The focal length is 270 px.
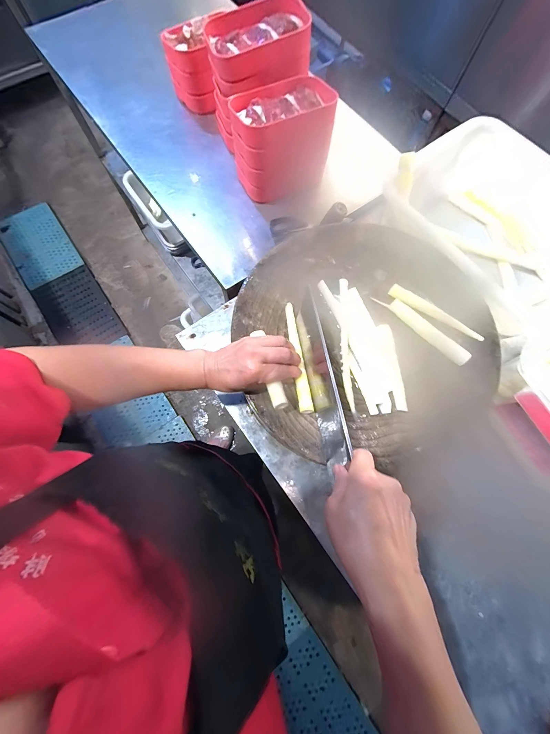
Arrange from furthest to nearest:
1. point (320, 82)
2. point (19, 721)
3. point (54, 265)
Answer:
point (54, 265)
point (320, 82)
point (19, 721)

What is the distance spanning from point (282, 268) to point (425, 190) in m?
0.43

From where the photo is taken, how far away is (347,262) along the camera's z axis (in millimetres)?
463

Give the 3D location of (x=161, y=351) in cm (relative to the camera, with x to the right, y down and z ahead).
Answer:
(-14.5, -2.0, 35.1)

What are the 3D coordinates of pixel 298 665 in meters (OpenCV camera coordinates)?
(0.089, 1.121, 1.031)

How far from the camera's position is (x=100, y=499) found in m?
0.20

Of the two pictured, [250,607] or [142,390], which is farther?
[142,390]

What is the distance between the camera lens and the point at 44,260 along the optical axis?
57.05 inches

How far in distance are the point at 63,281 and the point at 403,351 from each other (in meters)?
1.70

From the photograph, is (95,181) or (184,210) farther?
(95,181)

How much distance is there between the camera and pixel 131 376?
1.072ft

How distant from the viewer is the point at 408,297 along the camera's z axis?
427 millimetres

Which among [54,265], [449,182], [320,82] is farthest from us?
[54,265]

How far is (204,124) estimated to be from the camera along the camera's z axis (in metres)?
0.69

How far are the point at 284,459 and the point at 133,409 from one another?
1026mm

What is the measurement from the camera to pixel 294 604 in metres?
1.07

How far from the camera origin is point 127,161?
2.096 ft

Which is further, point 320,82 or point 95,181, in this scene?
point 95,181

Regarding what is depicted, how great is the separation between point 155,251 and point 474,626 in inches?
69.72

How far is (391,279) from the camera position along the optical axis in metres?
0.45

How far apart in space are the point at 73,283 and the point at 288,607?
5.884ft

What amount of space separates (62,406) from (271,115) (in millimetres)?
589

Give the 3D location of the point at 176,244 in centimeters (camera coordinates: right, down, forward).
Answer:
(-33.0, -41.3, 92.4)
